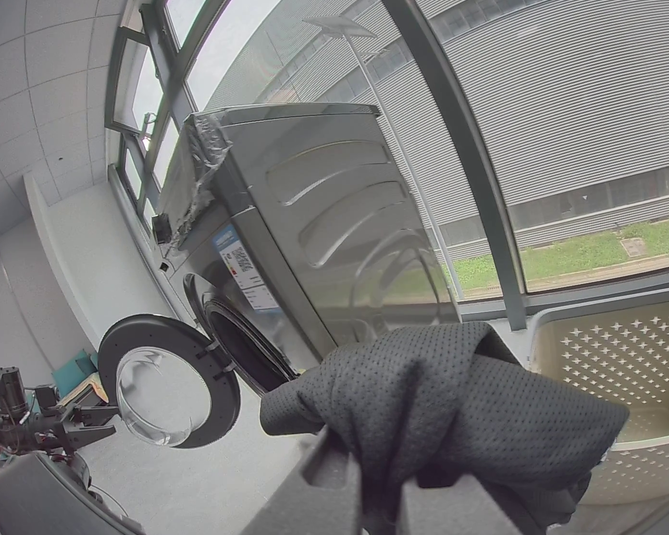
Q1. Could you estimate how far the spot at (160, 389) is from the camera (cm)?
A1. It's 60.8 cm away.

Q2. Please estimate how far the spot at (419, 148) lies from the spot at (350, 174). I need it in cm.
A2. Approximately 57.1 cm.

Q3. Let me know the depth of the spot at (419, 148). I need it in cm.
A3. Around 79.8 cm.

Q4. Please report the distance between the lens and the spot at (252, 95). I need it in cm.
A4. Somewhere near 113.3 cm.

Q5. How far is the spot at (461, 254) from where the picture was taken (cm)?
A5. About 91.3 cm.

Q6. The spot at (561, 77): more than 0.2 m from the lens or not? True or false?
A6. True

